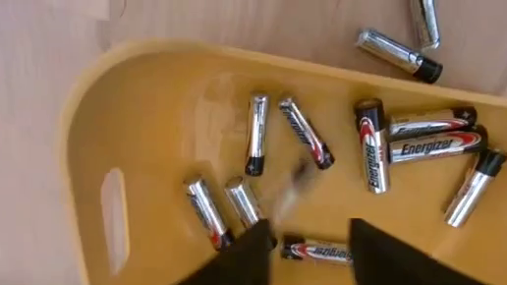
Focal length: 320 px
Suppose the silver battery at (423, 14) is to be moved into the silvery battery at (255, 151)'s column of the photo. Is the needed shift toward the right?
no
To get the silvery battery at (255, 151) sliding toward the silver battery at (423, 14), which side of it do I hit, left or right, camera view?
left
